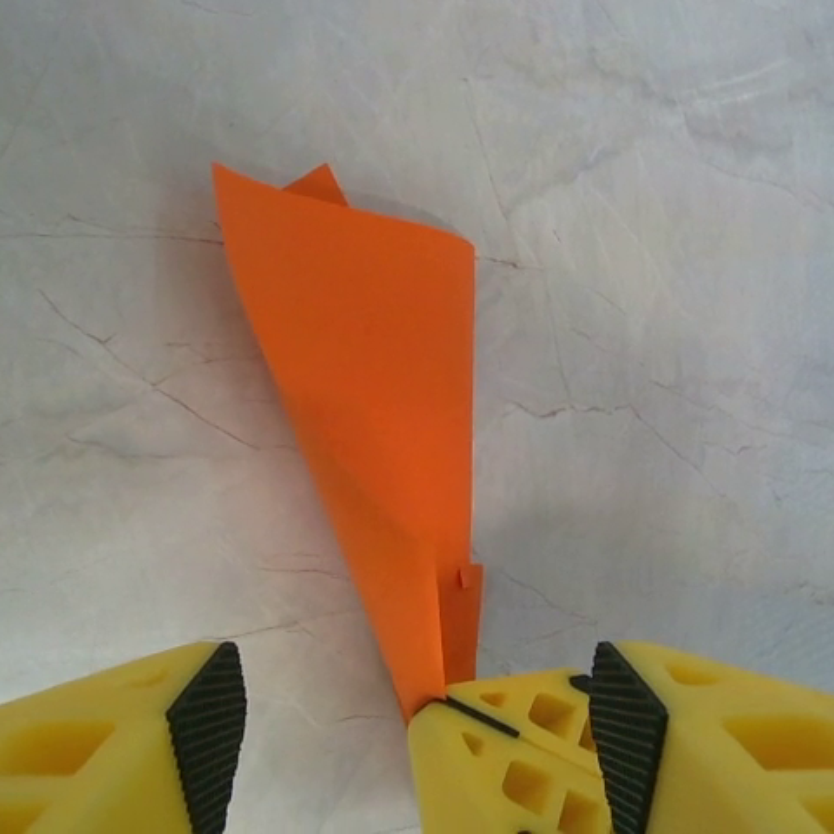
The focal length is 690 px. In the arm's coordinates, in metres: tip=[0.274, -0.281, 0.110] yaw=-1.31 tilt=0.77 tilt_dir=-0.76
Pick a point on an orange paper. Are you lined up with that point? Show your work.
Orange paper: pixel (357, 296)
Spot straight below the gripper: (169, 542)
Offset right in the picture ≈ 0.049 m
Offset up in the picture ≈ 0.060 m
Picture right, in the arm's axes = (cos(yaw), sin(yaw)) = (cos(-1.31), sin(-1.31)) = (0.258, -0.966)
Picture up, in the arm's axes = (-sin(yaw), cos(yaw)) = (0.966, 0.258)
Move = offset right × picture right + offset up × picture up = 0.049 × (0.258, -0.966) + 0.060 × (0.966, 0.258) = (0.071, -0.032) m
Target = tip + move = (0.274, -0.281) + (0.071, -0.032) = (0.345, -0.313) m
Distance to move = √(0.071² + (-0.032)²) = 0.078 m
Lined up (within 0.02 m)? 0.078 ≥ 0.02, so no
